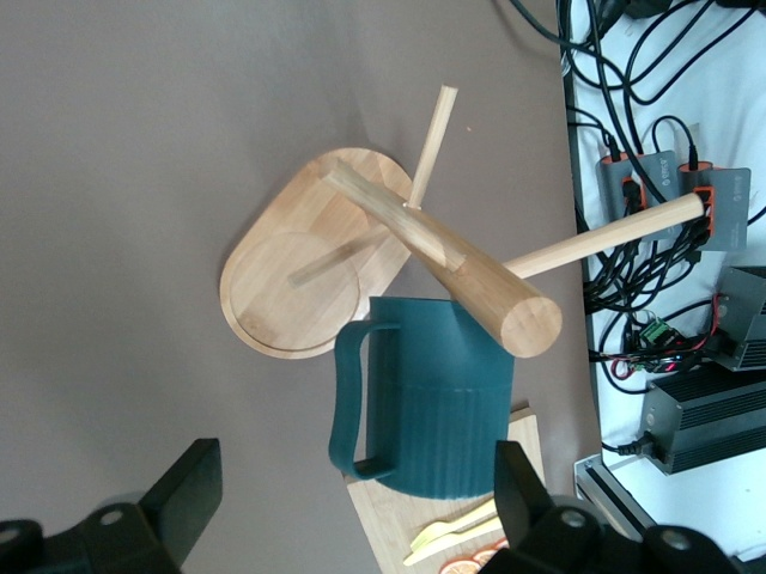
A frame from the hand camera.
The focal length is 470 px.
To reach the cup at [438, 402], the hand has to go right.
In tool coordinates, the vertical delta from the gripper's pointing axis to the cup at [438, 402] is 0.006 m up.
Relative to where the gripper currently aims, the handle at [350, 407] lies 0.007 m to the left and 0.003 m up.
